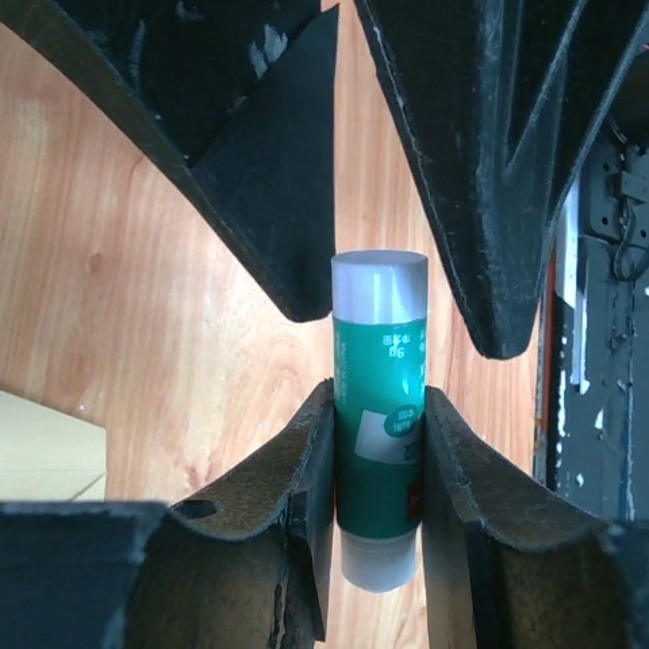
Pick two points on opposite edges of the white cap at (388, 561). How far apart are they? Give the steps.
Physical span ≈ 1.6 cm
Opposite edges: (342, 561), (415, 561)
Apparent span = 415 − 342 = 73 px
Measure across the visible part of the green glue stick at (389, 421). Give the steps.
Physical span ≈ 1.7 cm
Opposite edges: (335, 421), (419, 421)
Apparent span = 419 − 335 = 84 px
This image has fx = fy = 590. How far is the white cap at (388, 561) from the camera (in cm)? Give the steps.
Depth = focal length × physical span ÷ apparent span = 590 × 1.6 ÷ 73 = 12.9 cm
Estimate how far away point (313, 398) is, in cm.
12.8
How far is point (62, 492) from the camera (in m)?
0.244
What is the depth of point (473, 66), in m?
0.066
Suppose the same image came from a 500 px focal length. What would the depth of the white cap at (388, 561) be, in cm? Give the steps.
Depth = focal length × physical span ÷ apparent span = 500 × 1.6 ÷ 73 = 11.0 cm
